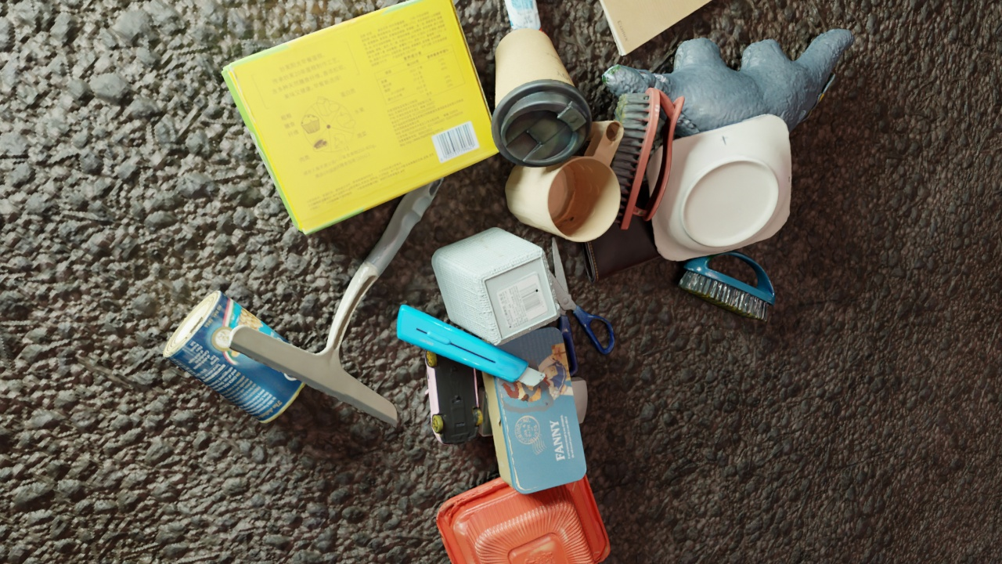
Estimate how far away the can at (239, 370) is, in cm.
66.0
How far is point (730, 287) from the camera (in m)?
0.868
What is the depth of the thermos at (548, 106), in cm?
68.5
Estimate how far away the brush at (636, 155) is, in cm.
75.2
